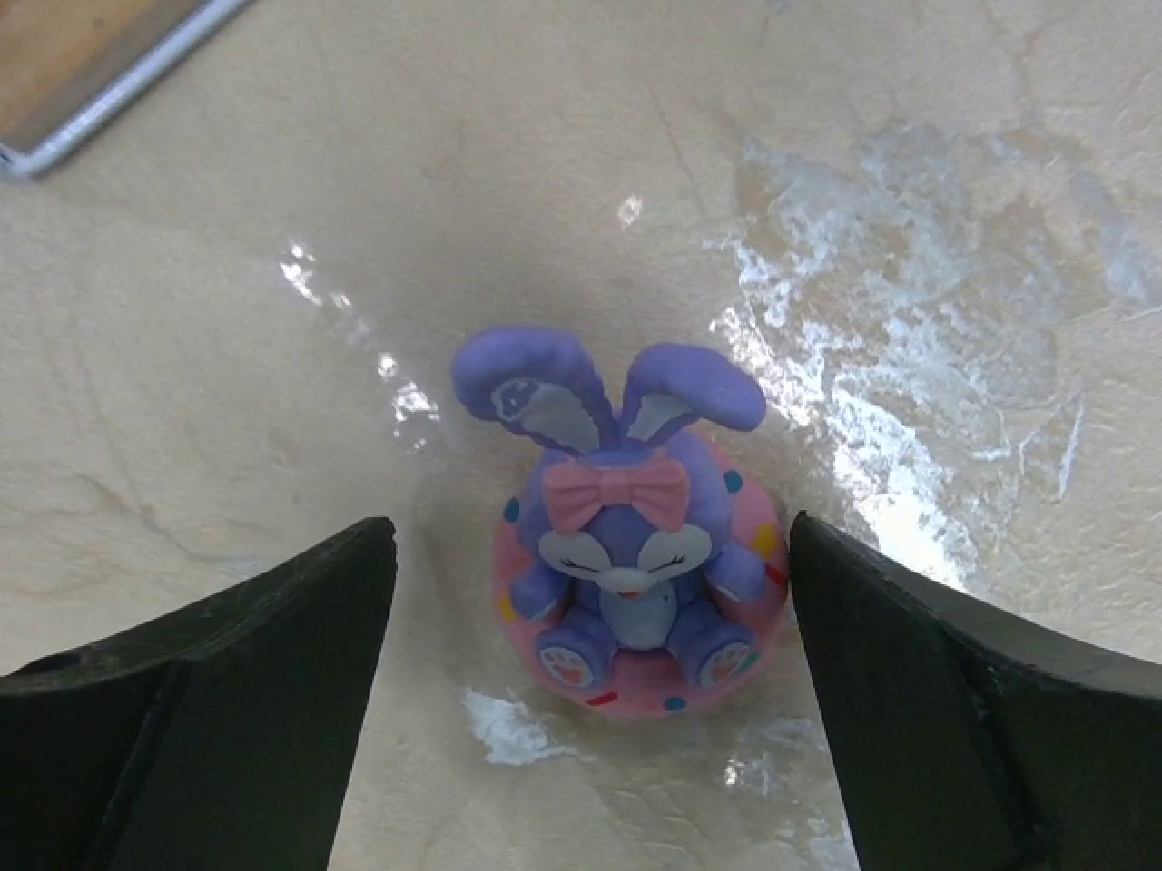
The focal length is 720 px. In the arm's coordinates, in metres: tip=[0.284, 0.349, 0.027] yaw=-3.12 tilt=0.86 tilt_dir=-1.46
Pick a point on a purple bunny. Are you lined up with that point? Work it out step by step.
Purple bunny: at (623, 503)
Where the gripper would land if it went straight down: (588, 532)
Offset right in the image ≈ 0.009 m
Offset up in the image ≈ 0.010 m
Image right, in the arm's axes = (cos(yaw), sin(yaw)) = (cos(-3.12), sin(-3.12)) = (-1.000, -0.022)
Image up, in the arm's axes = (-sin(yaw), cos(yaw)) = (0.022, -1.000)
Move = offset right × image right + offset up × image up = 0.009 × (-1.000, -0.022) + 0.010 × (0.022, -1.000) = (-0.009, -0.010) m
Goal = tip + move = (0.284, 0.349) + (-0.009, -0.010) = (0.275, 0.339) m
Length of the move = √((-0.009)² + (-0.010)²) = 0.013 m
Lined up (within 0.02 m)? 0.013 < 0.02, so yes
